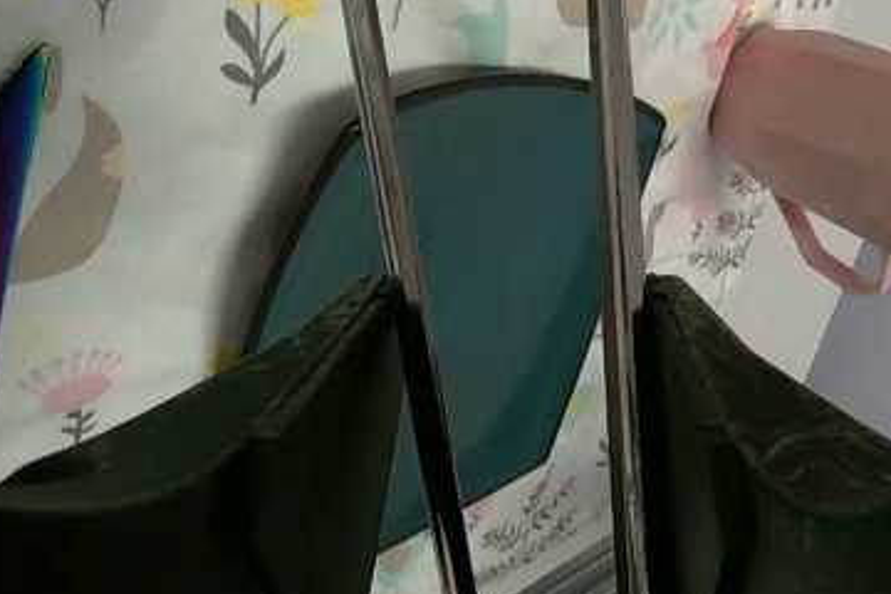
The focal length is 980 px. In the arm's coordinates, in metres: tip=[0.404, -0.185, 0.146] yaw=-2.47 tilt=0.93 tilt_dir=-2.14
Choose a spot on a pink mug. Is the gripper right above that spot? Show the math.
Pink mug: at (865, 137)
Spot straight below the gripper: (91, 58)
Error right in the image ≈ 0.261 m
Error up in the image ≈ -0.120 m
Image right, in the arm's axes = (cos(yaw), sin(yaw)) = (cos(-2.47), sin(-2.47)) = (-0.783, -0.622)
Image up, in the arm's axes = (-sin(yaw), cos(yaw)) = (0.622, -0.783)
Move = error right × image right + error up × image up = 0.261 × (-0.783, -0.622) + (-0.120) × (0.622, -0.783) = (-0.279, -0.068) m
Goal = tip + move = (0.404, -0.185) + (-0.279, -0.068) = (0.125, -0.253) m
Length of the move = √((-0.279)² + (-0.068)²) = 0.287 m
Lined up (within 0.02 m)? 0.287 ≥ 0.02, so no
